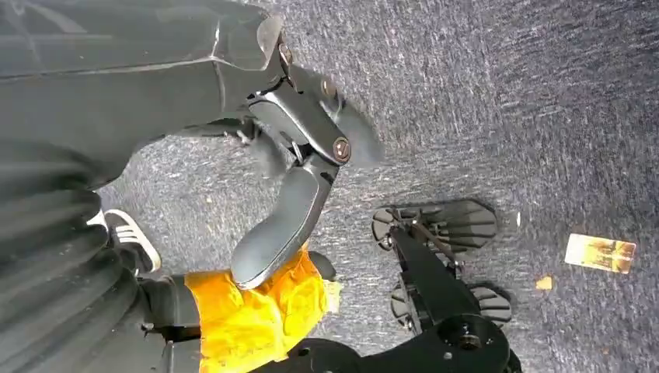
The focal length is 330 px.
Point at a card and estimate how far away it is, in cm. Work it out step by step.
Pixel: (600, 253)
Edge pixels: (597, 268), (603, 238)
Size in the image = √((603 − 597)² + (268 − 238)²) = 31 px
Physical size ≈ 5.1 cm
Distance from the camera = focal length × physical size ÷ size in the image = 330 × 5.1 ÷ 31 = 54.3 cm
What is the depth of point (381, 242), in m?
0.680
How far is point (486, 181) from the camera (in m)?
0.582
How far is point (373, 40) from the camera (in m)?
0.610
